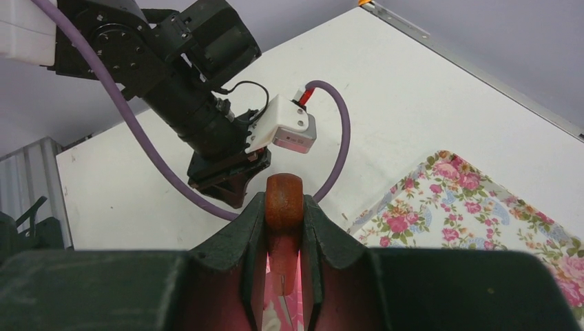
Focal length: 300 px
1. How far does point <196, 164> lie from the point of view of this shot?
Around 33.7 cm.
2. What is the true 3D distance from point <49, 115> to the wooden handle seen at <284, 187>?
Around 61.1 cm.
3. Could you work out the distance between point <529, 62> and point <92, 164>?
Around 75.3 cm.
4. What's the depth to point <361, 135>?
Around 48.3 cm.
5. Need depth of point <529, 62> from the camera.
Around 48.2 cm.
